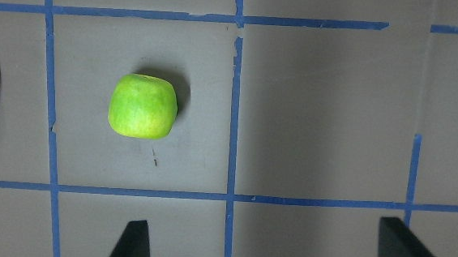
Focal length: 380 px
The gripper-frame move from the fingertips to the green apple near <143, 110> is 11.4 centimeters left, 0.6 centimeters up and 26.1 centimeters forward.
